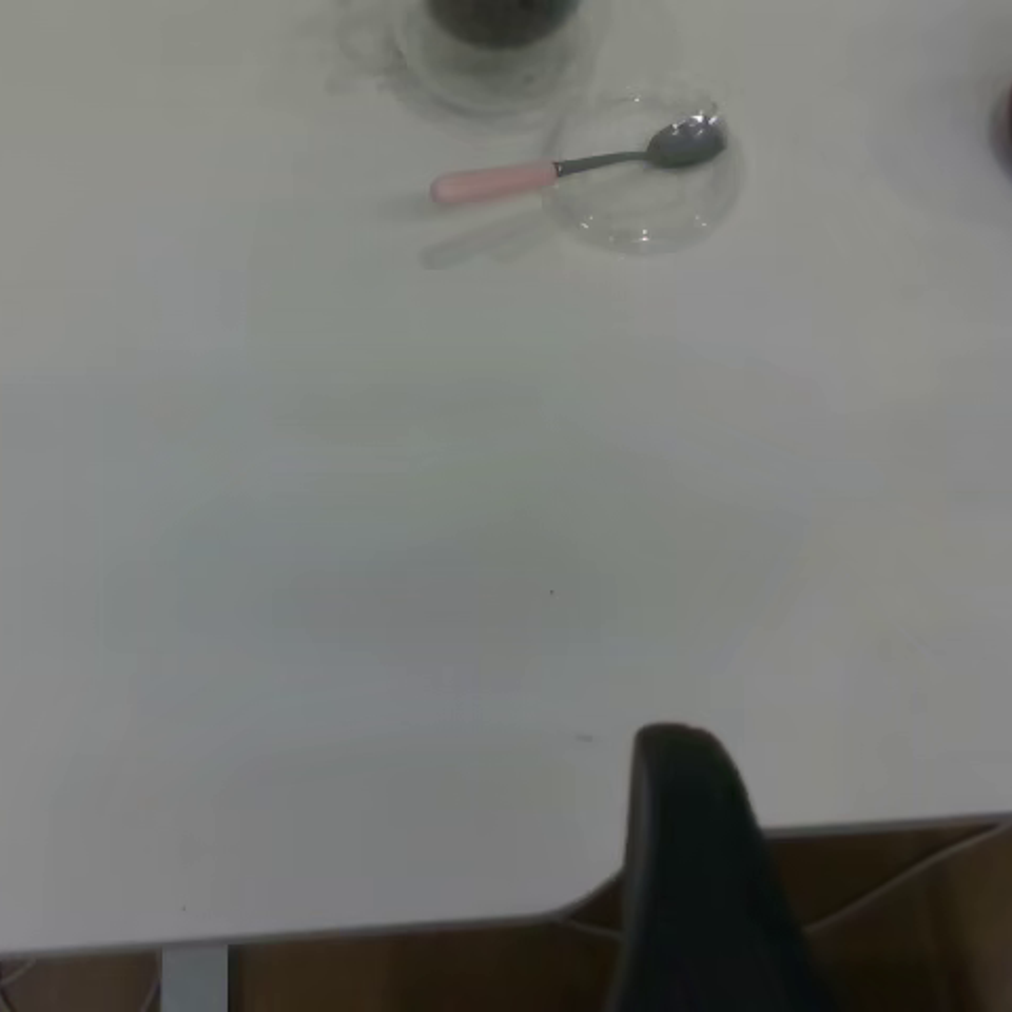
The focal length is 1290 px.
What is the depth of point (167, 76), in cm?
61.8
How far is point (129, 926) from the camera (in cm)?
45.6
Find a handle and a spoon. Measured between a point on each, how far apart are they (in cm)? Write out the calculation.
Handle: pixel (460, 188), depth ≈ 57.7 cm
Spoon: pixel (690, 142), depth ≈ 58.5 cm
Difference across the image ≈ 10.6 cm
Depth difference = 58.5 - 57.7 = 0.8 cm
Distance = √(difference across the image² + depth difference²) = √(10.6² + 0.8²) = 10.6 cm
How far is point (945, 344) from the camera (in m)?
0.540
